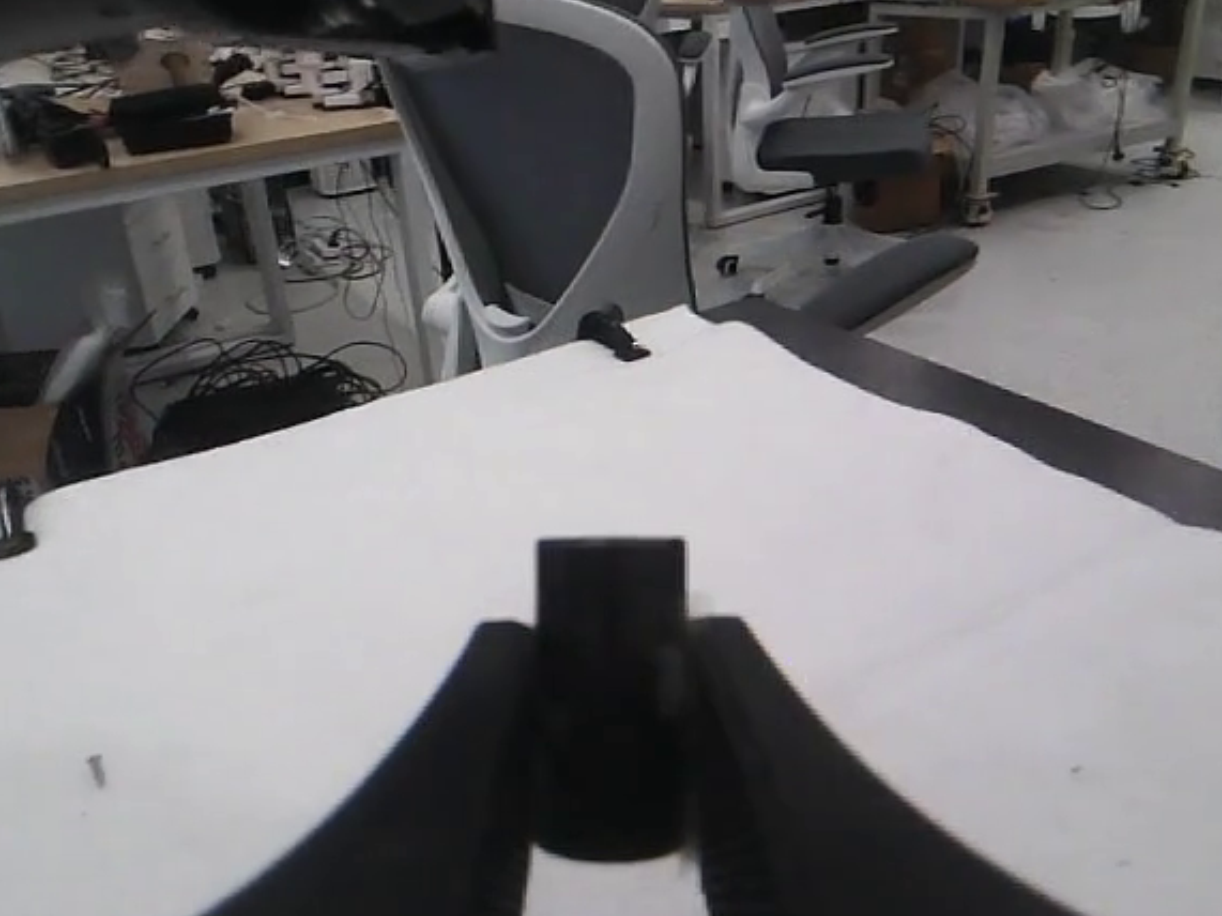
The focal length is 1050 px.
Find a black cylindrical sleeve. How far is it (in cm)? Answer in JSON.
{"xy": [608, 591], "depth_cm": 11.3}
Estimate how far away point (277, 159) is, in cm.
167.7
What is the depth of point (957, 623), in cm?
45.6
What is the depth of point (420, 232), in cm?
188.3
